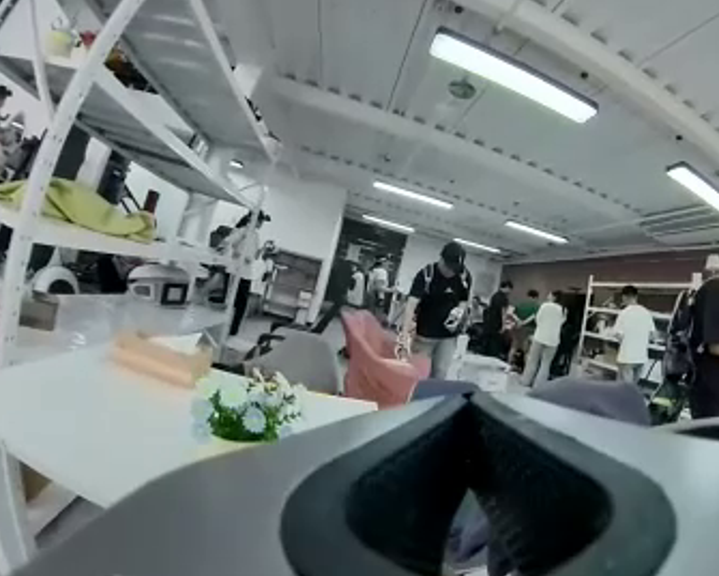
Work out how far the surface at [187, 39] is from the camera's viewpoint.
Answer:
Estimated at 1.11m.
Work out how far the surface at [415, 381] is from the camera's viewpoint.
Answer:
Estimated at 2.20m.
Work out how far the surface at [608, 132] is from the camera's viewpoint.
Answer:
Estimated at 2.09m.
